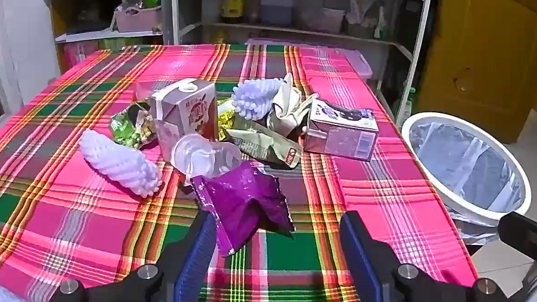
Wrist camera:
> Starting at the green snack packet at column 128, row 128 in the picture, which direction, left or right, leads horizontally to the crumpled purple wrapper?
right
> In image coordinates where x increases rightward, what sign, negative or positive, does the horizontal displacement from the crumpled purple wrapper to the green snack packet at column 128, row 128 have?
negative
